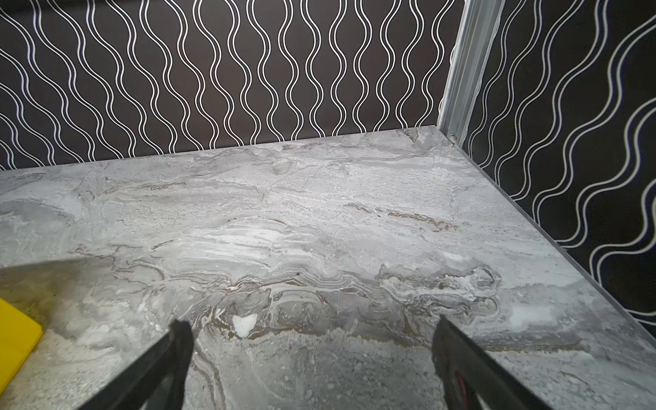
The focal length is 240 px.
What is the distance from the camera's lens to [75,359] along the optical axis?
0.188 metres

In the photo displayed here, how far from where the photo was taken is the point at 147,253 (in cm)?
26.3

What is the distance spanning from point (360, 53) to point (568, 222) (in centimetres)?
34.7

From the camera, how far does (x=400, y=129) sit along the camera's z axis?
1.555 ft

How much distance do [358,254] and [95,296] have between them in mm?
260

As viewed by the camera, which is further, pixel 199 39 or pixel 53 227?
pixel 199 39

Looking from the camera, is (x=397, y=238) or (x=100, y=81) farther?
(x=100, y=81)

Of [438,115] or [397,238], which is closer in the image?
[397,238]

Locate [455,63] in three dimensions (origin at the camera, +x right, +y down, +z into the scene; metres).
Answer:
(0.213, -0.223, 0.410)

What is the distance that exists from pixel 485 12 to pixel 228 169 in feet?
1.470

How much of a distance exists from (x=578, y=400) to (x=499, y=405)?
0.161 metres

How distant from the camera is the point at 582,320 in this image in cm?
19.8

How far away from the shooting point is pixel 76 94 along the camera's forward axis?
1.290ft

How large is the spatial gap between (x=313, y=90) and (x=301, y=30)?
3.43 inches

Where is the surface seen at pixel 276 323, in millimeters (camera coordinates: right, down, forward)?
(-44, 92, 204)

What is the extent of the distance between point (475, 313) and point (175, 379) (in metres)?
0.211

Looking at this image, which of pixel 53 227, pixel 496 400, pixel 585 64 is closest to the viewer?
pixel 496 400

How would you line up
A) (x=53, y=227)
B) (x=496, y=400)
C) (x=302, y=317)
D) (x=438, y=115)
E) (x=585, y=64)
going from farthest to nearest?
(x=438, y=115) > (x=53, y=227) > (x=585, y=64) > (x=302, y=317) > (x=496, y=400)

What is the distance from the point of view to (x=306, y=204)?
309 mm

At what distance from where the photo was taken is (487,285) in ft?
0.725

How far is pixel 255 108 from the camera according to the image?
431 mm

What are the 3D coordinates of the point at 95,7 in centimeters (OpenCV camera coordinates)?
(-34.1, -27.2, 32.8)

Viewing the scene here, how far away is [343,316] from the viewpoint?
20.6cm
